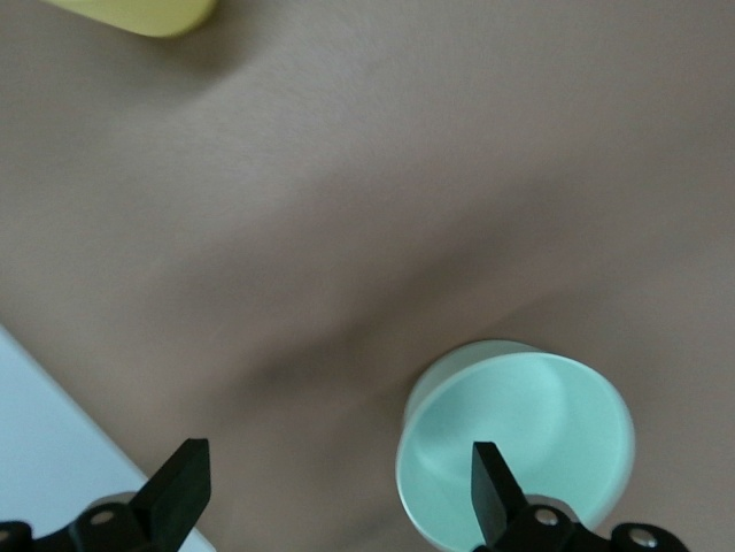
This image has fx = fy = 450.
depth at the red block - Not visible.
bowl visible - Yep.
